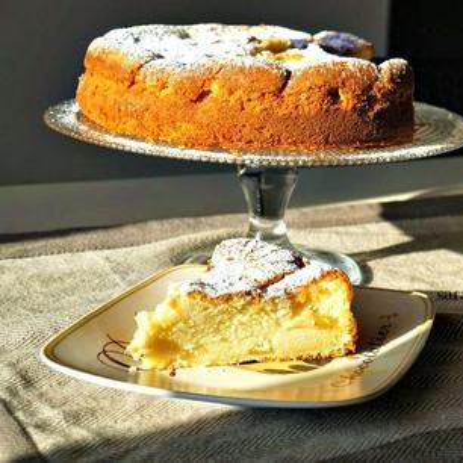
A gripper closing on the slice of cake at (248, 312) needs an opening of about 72 mm.
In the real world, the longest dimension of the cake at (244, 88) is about 223 mm.
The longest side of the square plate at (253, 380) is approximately 216 mm.
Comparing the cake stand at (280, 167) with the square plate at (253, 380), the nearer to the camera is the square plate.
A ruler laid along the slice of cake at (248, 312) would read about 127 mm.
